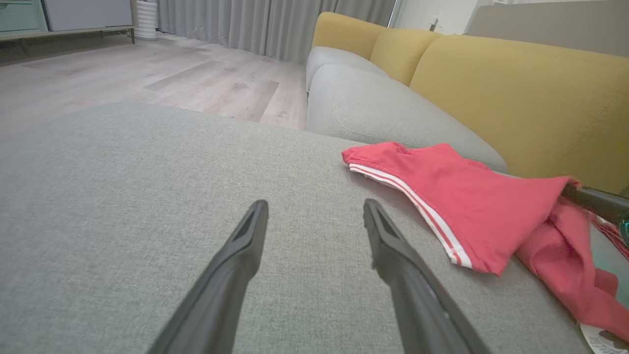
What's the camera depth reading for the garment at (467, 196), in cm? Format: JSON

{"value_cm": 26.7}

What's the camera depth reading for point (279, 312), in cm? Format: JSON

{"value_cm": 15.5}

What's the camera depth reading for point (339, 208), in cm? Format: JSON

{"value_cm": 24.5}

